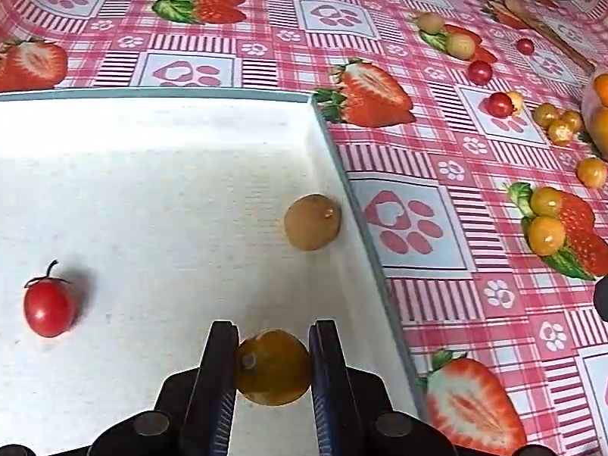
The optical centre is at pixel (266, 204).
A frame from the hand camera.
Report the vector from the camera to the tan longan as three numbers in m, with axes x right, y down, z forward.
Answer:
(0.018, 0.004, 0.215)
